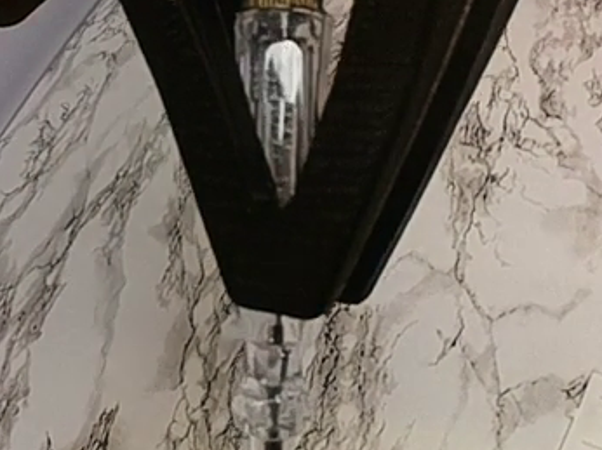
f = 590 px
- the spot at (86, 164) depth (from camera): 19.4 inches
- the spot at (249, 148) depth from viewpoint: 3.1 inches
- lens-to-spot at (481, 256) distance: 12.6 inches
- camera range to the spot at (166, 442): 12.5 inches
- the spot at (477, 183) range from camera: 13.7 inches
